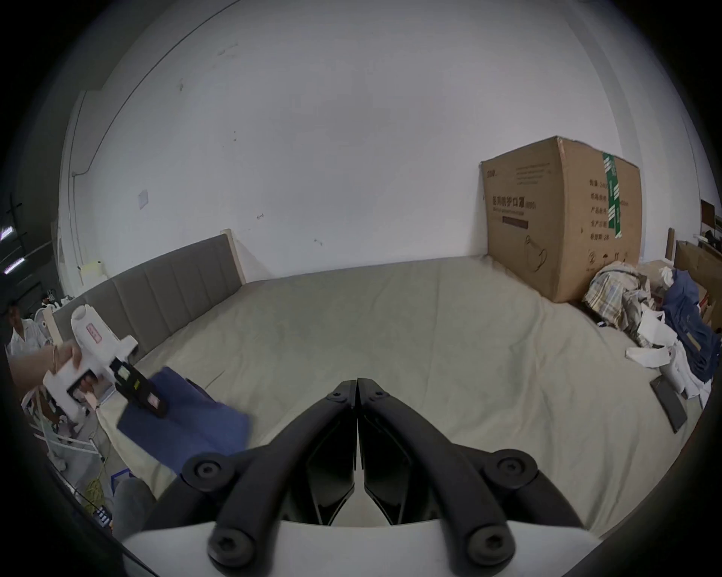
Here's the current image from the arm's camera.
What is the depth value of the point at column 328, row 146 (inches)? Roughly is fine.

37 inches

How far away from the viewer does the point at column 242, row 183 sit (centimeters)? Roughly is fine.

107 centimeters

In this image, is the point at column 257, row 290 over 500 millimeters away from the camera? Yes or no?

Yes

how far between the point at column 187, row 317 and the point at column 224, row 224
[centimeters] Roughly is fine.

68 centimeters

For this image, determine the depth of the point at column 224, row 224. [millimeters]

1185 millimeters

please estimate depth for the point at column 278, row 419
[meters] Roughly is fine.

0.32 meters

